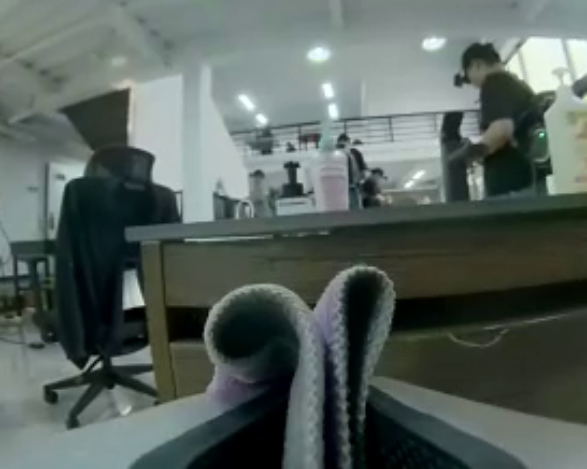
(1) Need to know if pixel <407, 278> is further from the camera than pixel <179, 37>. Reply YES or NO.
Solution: NO
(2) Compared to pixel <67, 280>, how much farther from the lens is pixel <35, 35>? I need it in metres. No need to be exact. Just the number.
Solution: 1.5
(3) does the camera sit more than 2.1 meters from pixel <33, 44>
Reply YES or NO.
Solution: YES
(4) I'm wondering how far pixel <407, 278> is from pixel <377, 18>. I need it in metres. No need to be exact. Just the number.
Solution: 3.4
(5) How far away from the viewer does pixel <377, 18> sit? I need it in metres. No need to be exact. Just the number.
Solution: 2.8
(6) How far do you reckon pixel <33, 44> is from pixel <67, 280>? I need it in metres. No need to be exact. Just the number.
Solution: 3.3
